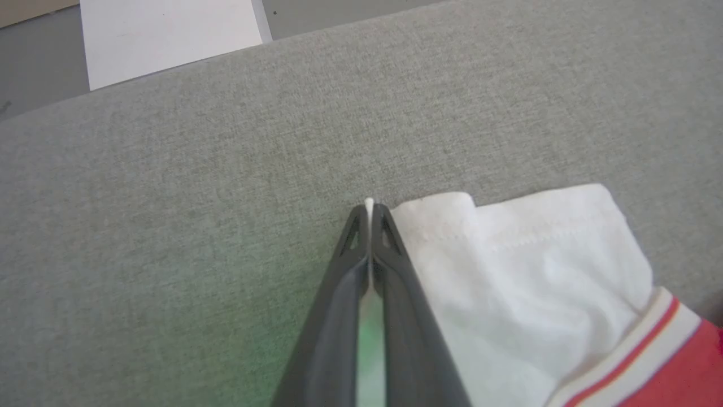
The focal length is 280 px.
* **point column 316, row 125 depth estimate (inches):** 4.3
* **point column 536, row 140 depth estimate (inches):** 4.3
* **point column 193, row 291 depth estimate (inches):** 3.7
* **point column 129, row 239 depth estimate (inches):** 3.9
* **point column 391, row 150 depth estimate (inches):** 4.2
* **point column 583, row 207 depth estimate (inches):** 4.1
